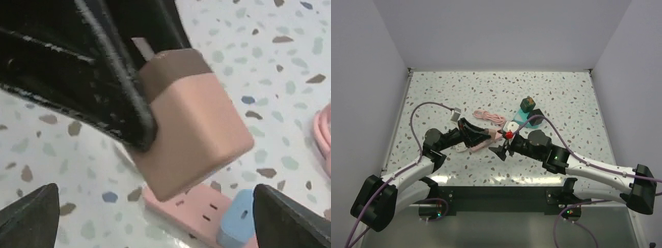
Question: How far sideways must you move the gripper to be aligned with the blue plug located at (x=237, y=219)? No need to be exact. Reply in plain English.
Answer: The TCP must translate sideways to align with the blue plug located at (x=237, y=219), by 64 millimetres to the right.

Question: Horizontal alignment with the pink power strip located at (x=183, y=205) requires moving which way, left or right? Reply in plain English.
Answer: The pink power strip located at (x=183, y=205) is positioned to the gripper's right.

